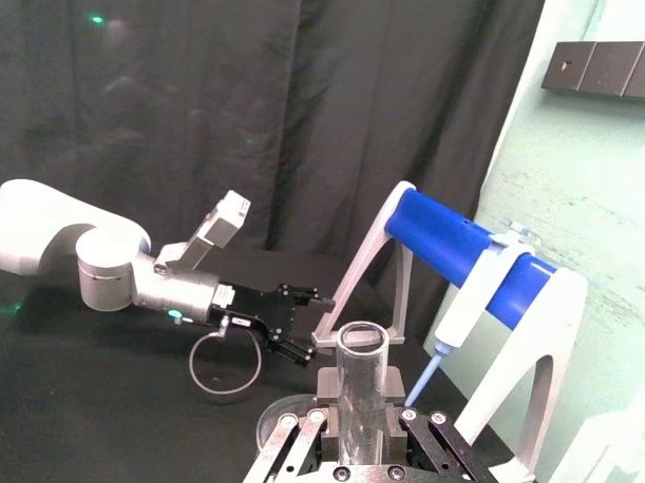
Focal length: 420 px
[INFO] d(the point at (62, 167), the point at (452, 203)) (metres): 0.86
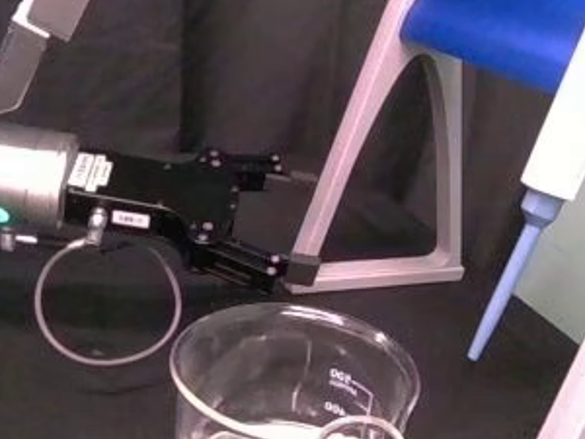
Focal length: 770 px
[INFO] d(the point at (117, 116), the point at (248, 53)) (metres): 0.17
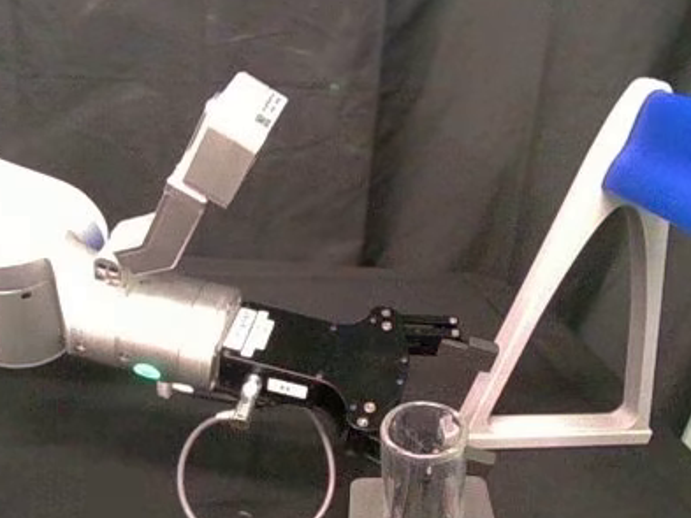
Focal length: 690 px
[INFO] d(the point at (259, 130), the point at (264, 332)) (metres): 0.13
